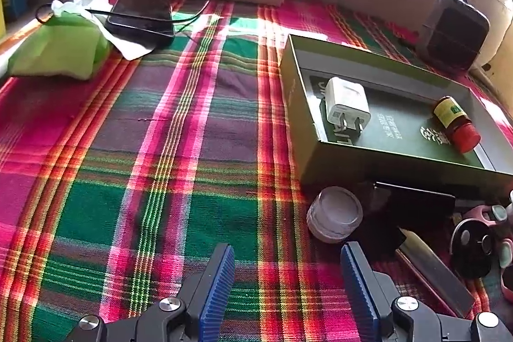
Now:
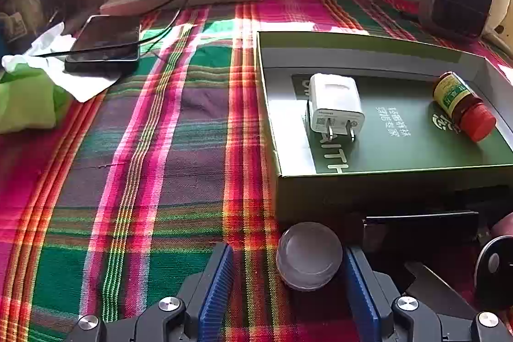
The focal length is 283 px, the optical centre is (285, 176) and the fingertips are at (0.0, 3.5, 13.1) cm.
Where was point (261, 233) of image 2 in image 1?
[288, 190]
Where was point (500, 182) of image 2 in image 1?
[472, 183]
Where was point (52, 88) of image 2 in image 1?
[96, 41]
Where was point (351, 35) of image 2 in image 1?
[362, 51]
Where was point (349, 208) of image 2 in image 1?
[361, 178]
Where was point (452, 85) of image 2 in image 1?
[449, 106]
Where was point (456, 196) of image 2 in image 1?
[440, 187]
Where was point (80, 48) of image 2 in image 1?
[119, 12]
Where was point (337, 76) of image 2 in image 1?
[351, 83]
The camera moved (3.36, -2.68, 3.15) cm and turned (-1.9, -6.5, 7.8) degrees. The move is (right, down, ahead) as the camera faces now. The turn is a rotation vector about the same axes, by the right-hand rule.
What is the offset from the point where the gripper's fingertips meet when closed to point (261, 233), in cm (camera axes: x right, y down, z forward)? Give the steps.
In image 1: (288, 190)
Lens distortion: small
Without the rotation = (288, 190) rotated by (1.9, 6.5, -7.8) degrees = (321, 178)
Shift in x = 321 - 261 = 60 px
Pixels from centre = 321 - 285 = 36 px
Depth = (focal length * move right - pixels from centre * move ahead) / shift = (283 * 3.36 - 36 * 3.15) / 60 = (950.88 - 113.4) / 60 = 837.48 / 60 = 14.0 cm
Right of the camera = (x - centre x) * depth / focal length = (261 - 285) * 14.0 / 283 = -1.2 cm
Down from the camera = (y - centre y) * depth / focal length = (233 - 176) * 14.0 / 283 = 2.8 cm
Offset = (right, down, depth) - fingertips = (-1.2, 2.8, 14.0) - (0.0, 3.5, 13.1) = (-1.2, -0.7, 0.9) cm
Between the fingers? maybe
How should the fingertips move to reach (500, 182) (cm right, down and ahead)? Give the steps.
In image 1: (472, 183)
Lens distortion: too large to triangulate
Depth: about 14.3 cm
Right of the camera: about 13.8 cm
Down from the camera: about 0.3 cm
Offset = (right, down, depth) - fingertips = (13.8, 0.3, 14.3) - (0.0, 3.5, 13.1) = (13.8, -3.2, 1.2) cm
Between the fingers? no
